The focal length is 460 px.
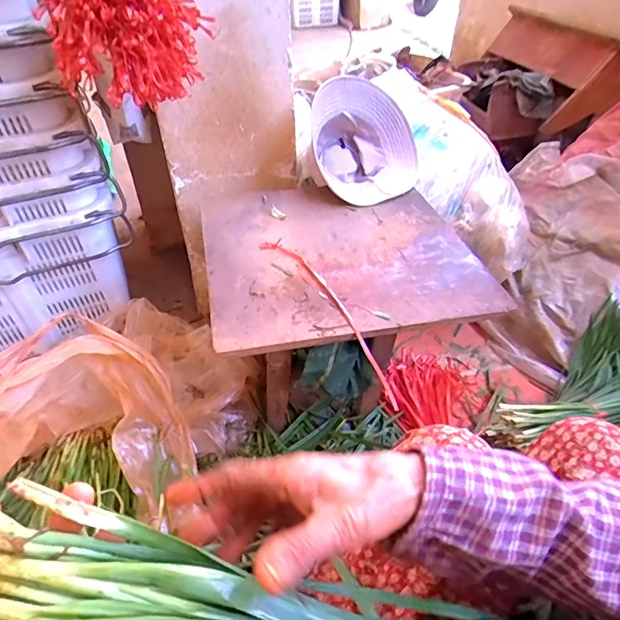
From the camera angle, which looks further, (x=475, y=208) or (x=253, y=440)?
(x=475, y=208)

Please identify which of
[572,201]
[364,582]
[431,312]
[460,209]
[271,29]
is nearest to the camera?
[364,582]

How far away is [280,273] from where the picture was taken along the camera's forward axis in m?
0.730

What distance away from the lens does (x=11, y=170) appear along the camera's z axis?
0.840 metres

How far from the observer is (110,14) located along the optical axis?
2.046ft

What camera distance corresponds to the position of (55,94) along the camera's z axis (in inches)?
31.00

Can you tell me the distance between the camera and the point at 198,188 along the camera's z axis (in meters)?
1.016

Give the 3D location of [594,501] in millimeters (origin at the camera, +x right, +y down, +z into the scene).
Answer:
(179, 120, 287)

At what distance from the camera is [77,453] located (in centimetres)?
80.1

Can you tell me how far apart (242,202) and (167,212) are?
1.910 ft

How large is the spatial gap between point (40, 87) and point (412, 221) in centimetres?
70.1

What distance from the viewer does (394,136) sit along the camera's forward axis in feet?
3.700

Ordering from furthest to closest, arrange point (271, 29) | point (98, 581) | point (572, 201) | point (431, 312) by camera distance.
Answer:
point (572, 201), point (271, 29), point (431, 312), point (98, 581)

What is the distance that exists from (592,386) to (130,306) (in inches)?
40.85

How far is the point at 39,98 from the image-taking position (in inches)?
30.91

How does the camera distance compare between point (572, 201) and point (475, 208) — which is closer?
point (475, 208)

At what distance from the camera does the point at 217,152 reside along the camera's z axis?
3.224 ft

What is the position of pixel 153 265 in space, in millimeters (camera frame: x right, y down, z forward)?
(-499, -142, 1460)

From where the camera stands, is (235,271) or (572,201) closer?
(235,271)

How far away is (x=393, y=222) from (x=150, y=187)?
0.819m

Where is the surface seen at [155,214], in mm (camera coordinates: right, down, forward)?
(-482, -298, 1423)

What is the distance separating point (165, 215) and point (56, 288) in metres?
0.462

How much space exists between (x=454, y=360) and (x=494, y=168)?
52.3 centimetres
